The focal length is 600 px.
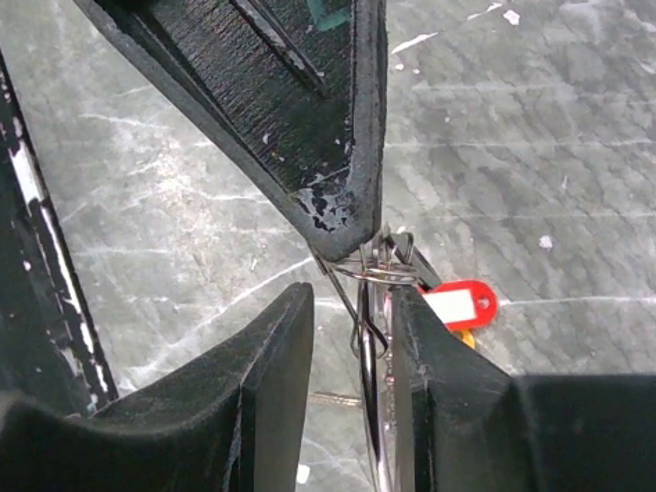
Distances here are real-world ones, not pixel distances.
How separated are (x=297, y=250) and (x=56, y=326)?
0.428 ft

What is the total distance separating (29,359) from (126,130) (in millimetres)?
126

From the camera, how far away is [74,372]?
12.39 inches

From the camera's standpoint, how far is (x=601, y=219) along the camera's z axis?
0.272m

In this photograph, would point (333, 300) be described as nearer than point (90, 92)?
Yes

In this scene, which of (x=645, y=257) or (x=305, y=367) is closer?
(x=305, y=367)

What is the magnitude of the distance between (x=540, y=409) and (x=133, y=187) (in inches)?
12.10

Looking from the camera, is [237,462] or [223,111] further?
[223,111]

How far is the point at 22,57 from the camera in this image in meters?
0.334

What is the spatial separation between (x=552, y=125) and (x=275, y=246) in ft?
0.481

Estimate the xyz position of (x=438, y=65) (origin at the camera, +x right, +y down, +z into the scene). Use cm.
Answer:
(5.5, -8.9, 29.1)

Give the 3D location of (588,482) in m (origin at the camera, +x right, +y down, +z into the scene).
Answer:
(0.013, 0.012, 0.030)

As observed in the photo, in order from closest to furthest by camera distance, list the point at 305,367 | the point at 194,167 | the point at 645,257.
the point at 305,367 < the point at 645,257 < the point at 194,167

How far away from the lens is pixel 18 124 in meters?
0.331

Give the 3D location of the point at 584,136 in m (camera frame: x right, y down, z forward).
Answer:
(0.122, -0.052, 0.276)

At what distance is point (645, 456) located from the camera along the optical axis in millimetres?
30

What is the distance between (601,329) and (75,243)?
26.4cm

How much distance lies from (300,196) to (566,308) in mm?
188

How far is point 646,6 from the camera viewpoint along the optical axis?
0.898ft

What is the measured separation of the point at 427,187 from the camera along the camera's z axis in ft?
0.945

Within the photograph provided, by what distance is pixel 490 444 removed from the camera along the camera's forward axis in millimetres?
42

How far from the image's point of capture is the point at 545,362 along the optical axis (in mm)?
273

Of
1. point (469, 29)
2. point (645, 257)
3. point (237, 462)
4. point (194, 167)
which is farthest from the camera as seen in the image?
point (194, 167)
